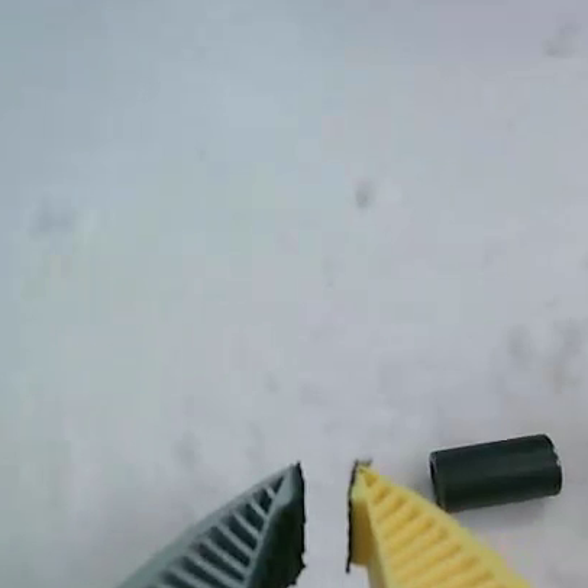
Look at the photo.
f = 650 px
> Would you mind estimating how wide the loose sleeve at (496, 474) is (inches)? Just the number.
0.7
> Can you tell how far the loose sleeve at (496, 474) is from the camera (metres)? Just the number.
0.174
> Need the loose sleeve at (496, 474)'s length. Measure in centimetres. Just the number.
3.5
